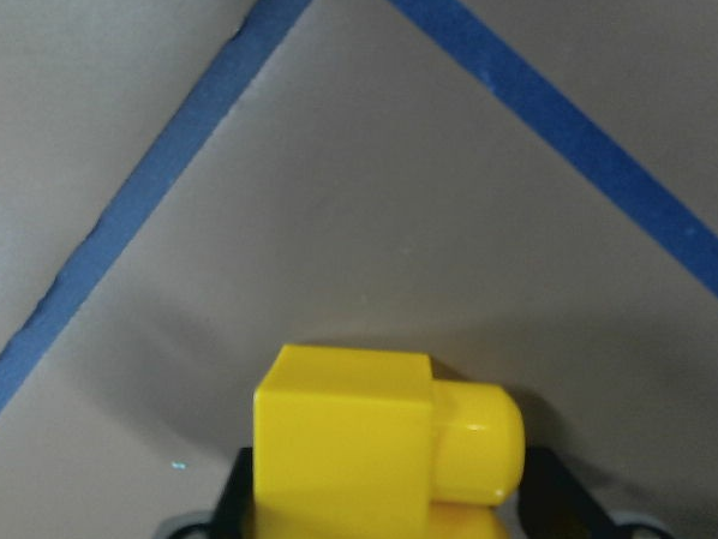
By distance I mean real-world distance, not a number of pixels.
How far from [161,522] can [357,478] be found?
0.076 meters

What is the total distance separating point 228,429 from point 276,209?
2.42 inches

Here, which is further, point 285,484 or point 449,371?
point 449,371

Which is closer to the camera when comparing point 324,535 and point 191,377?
point 324,535

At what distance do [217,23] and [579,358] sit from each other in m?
0.119

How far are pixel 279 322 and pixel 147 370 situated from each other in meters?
0.039

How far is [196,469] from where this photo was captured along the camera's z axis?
0.506 feet

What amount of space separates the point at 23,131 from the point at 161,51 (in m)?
0.042

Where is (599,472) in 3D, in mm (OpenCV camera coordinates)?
(62, 52, 144)

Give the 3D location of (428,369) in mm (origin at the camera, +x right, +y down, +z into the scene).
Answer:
(16, 23, 131)

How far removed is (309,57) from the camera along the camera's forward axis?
13.0 cm

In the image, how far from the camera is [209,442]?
0.499 ft

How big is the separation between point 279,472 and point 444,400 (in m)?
0.039

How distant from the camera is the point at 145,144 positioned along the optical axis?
0.137 m

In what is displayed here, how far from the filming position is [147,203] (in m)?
0.140

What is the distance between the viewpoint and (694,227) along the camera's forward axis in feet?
0.427

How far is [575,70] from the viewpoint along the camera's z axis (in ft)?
0.412

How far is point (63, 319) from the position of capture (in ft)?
0.488

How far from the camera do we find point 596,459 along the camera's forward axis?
0.472 ft

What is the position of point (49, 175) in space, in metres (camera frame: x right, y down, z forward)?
(-0.079, -0.024, 0.141)
